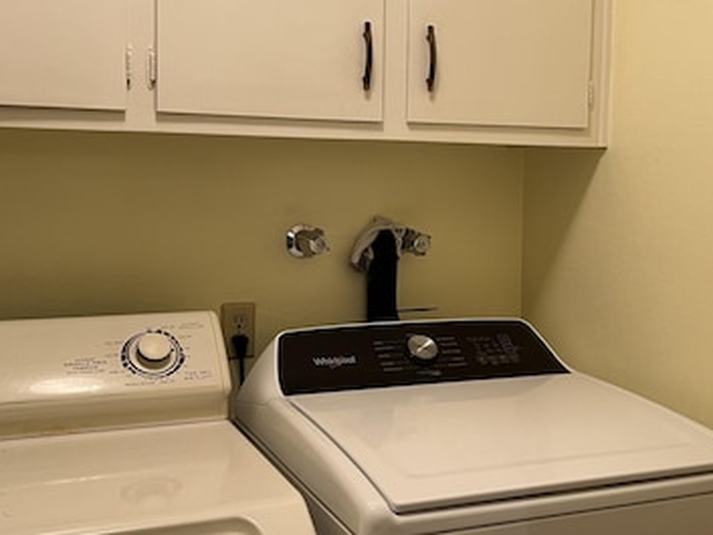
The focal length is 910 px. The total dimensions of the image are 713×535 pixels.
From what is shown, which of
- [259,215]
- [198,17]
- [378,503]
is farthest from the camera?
[259,215]

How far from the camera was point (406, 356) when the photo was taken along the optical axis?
71.1 inches

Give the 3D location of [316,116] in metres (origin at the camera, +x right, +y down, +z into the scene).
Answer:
(-0.07, -0.27, 1.64)

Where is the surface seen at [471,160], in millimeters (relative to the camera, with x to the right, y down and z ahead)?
(277, -257, 2171)

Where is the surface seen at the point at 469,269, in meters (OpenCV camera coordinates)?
(0.27, 0.00, 2.20)

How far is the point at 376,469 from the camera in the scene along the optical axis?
128cm

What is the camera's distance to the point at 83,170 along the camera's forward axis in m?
1.85

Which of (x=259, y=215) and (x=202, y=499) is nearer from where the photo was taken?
(x=202, y=499)

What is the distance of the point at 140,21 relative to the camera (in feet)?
4.97

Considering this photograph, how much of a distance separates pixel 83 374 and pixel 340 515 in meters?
0.60

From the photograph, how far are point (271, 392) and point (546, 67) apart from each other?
0.83 metres

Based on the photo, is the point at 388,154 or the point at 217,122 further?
the point at 388,154

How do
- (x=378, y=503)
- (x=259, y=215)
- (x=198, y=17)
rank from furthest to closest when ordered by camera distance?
(x=259, y=215)
(x=198, y=17)
(x=378, y=503)

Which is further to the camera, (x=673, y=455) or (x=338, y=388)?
(x=338, y=388)

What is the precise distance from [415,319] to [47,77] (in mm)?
1001

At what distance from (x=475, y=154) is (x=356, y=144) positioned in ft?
1.02

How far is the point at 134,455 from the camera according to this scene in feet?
4.87

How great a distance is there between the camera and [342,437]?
1.41 meters

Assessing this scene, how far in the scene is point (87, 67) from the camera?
1496 mm

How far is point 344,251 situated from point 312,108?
501 mm

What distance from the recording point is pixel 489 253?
87.3 inches

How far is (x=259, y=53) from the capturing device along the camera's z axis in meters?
1.59

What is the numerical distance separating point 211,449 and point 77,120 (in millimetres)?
581
